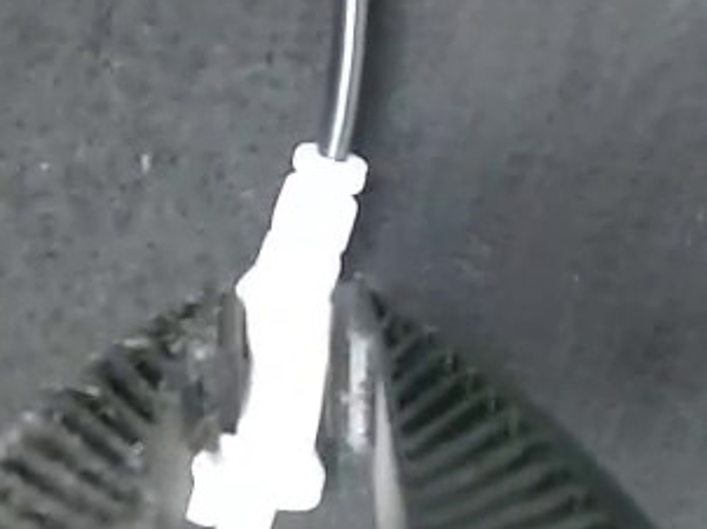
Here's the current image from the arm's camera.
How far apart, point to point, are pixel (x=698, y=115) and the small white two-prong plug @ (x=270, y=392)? 0.057 metres
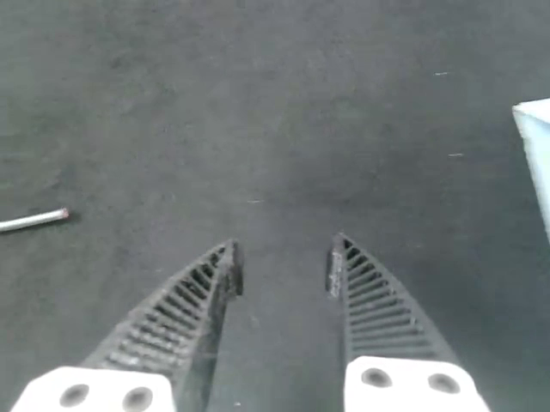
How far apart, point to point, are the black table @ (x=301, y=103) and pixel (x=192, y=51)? 0.056 metres
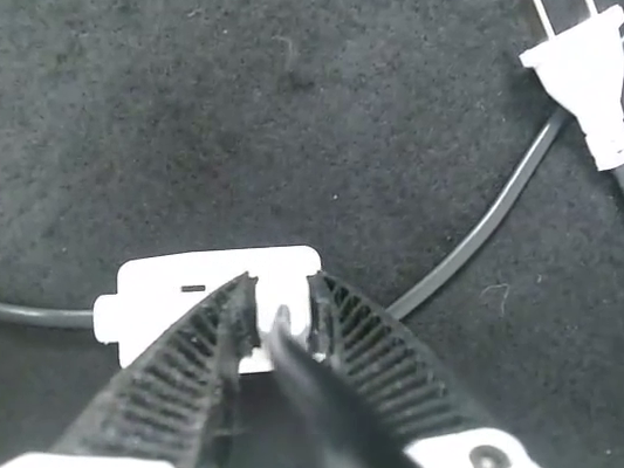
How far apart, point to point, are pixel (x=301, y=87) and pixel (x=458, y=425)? 0.096 metres
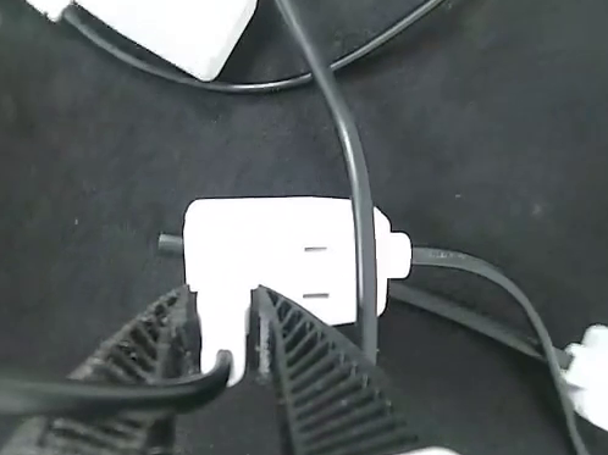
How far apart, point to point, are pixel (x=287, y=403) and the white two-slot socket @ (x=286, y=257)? 0.048 metres
